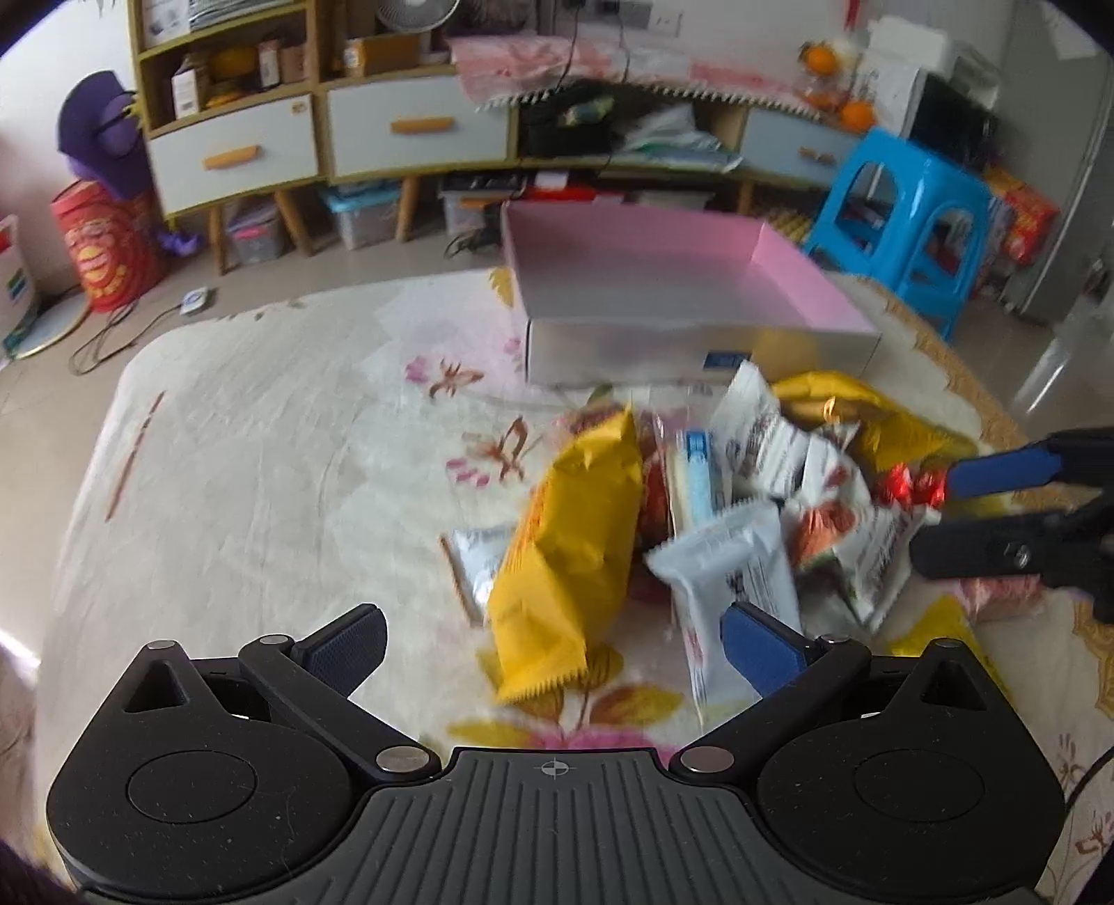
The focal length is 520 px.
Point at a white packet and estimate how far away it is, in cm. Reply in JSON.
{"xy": [732, 557], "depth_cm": 19.2}
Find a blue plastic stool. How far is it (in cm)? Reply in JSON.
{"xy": [888, 253], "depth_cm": 89.8}
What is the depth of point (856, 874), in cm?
3.5
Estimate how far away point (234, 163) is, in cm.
74.8
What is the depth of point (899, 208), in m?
0.84
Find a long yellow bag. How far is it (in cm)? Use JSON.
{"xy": [558, 592], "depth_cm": 16.5}
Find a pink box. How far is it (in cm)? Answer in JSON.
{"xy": [624, 294], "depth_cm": 38.7}
